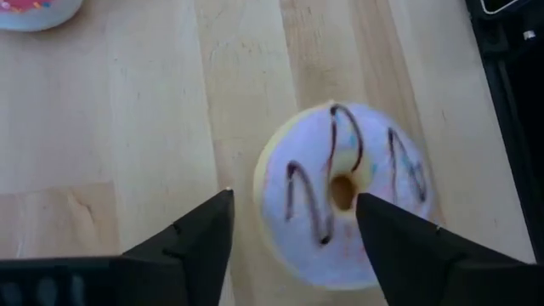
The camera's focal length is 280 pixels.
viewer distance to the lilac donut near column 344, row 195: 4.7 inches
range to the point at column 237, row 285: 4.8 inches
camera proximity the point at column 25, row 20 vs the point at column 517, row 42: the point at column 25, row 20
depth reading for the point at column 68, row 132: 4.5 inches
